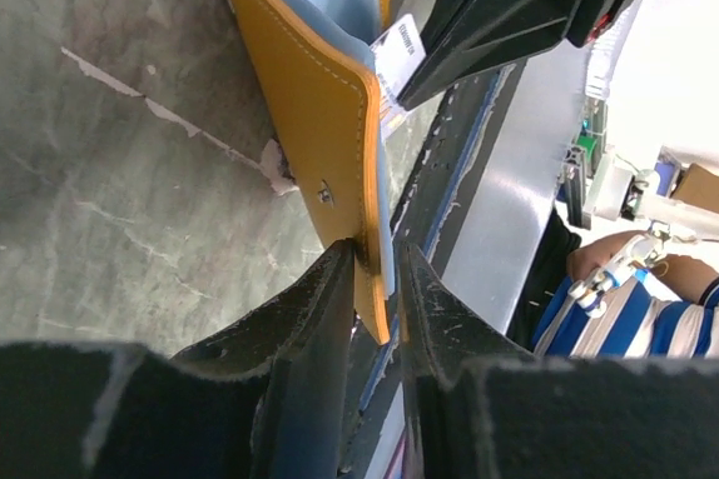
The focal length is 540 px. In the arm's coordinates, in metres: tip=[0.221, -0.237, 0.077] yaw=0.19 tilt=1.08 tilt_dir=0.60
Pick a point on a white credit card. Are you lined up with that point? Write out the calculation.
White credit card: at (397, 49)
Where the gripper would land, going straight down: (376, 253)
Gap right in the image: about 0.076 m
Gap up in the image: about 0.032 m
Image right, in the arm's axes = (cos(yaw), sin(yaw)) = (cos(0.19), sin(0.19)) = (0.982, 0.189)
Image up, in the arm's axes = (-sin(yaw), cos(yaw)) = (-0.189, 0.982)
Move = gap right * image right + gap up * image up = 0.076 * (0.982, 0.189) + 0.032 * (-0.189, 0.982) = (0.069, 0.046) m
Target = tip + move = (0.221, -0.237) + (0.069, 0.046) = (0.290, -0.191) m
Distance to move = sqrt(0.069^2 + 0.046^2) = 0.083 m
Lined up (within 0.02 m)? 0.083 >= 0.02, so no
